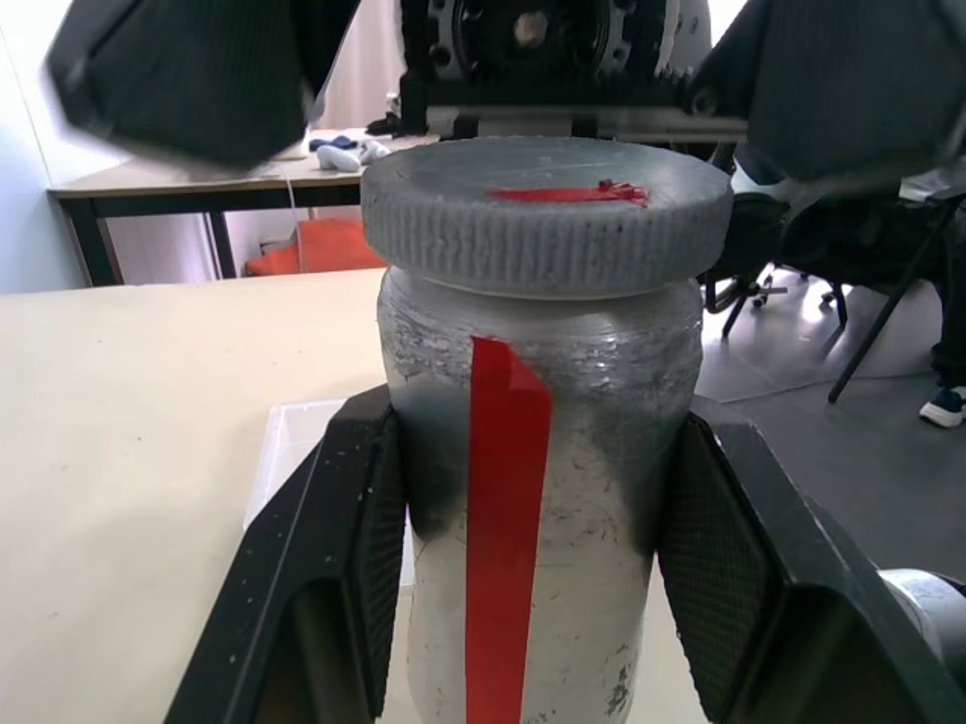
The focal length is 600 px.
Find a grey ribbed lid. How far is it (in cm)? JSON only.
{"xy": [438, 225], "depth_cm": 6.4}
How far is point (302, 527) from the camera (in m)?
0.065
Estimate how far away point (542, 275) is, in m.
0.063
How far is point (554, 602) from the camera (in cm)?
8.2
